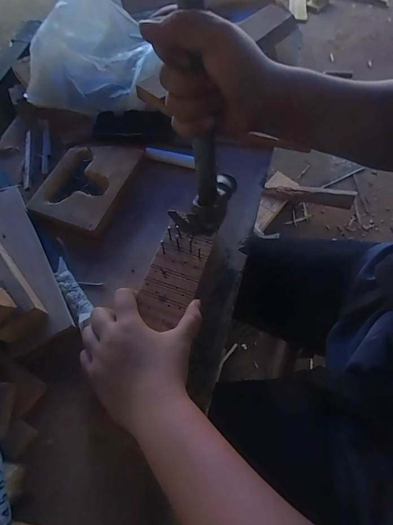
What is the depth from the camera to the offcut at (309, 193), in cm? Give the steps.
Opposite edges: (266, 182), (352, 204)
Real span across the view ≈ 32.2 cm
Apparent span = √((352 - 266)² + (204 - 182)²) = 89 px
Focal length ≈ 320 px
Depth = focal length × real span / apparent span = 320 × 32.2 / 89 = 115.8 cm
